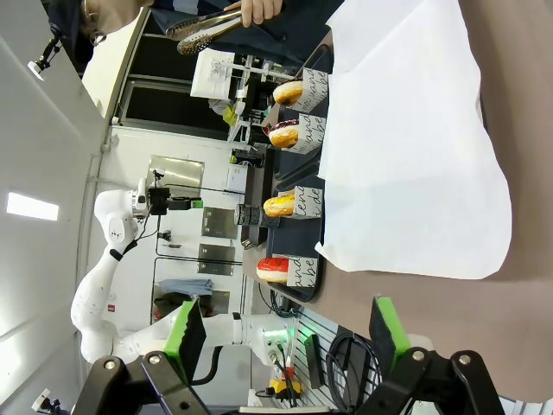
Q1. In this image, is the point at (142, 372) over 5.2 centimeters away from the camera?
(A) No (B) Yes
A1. B

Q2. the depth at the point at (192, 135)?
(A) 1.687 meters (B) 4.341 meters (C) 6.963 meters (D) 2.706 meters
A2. D

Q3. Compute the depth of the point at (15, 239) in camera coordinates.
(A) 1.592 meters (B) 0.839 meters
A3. A

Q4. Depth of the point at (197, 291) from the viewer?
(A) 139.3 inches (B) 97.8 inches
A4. B

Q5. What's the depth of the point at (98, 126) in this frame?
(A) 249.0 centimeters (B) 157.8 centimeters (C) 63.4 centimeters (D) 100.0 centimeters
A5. A

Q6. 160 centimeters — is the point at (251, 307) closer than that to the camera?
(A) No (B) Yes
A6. A

